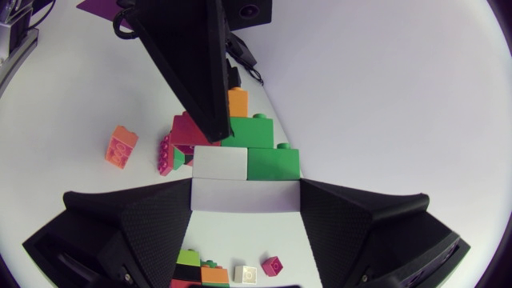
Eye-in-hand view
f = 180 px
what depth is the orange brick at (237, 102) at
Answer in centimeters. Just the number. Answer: 12.2
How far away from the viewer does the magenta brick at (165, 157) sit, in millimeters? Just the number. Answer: 252
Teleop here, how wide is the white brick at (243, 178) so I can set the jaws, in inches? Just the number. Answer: 0.8
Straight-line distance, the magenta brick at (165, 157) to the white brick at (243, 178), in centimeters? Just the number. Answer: 18.8
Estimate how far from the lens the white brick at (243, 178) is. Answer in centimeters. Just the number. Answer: 10.9
